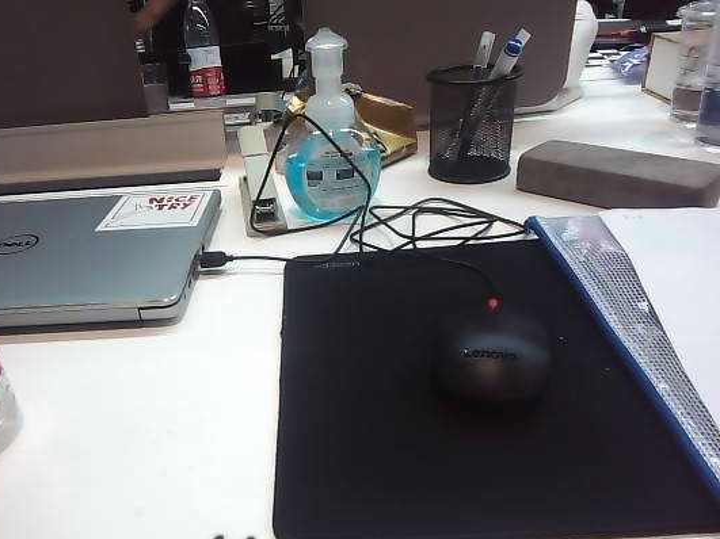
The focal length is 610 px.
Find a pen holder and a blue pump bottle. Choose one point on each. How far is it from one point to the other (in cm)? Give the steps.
Pen holder: pixel (475, 122), depth ~ 59.4 cm
Blue pump bottle: pixel (330, 163), depth ~ 53.9 cm
Gap across the image ~ 15.2 cm
Depth gap = 59.4 - 53.9 = 5.5 cm
Total distance = sqrt(gap across the image**2 + depth gap**2) = sqrt(15.2**2 + 5.5**2) = 16.2 cm
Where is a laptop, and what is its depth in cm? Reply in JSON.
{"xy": [69, 251], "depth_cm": 50.3}
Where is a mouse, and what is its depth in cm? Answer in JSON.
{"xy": [492, 355], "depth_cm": 31.9}
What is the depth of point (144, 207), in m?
0.577
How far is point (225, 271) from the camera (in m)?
0.498
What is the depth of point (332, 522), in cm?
27.3
